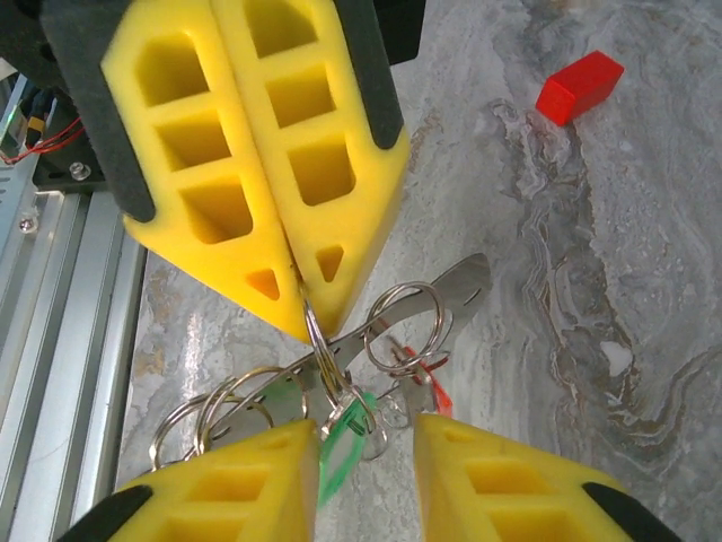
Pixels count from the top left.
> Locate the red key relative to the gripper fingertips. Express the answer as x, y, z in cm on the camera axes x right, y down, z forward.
(4.5, 3.7, 15.4)
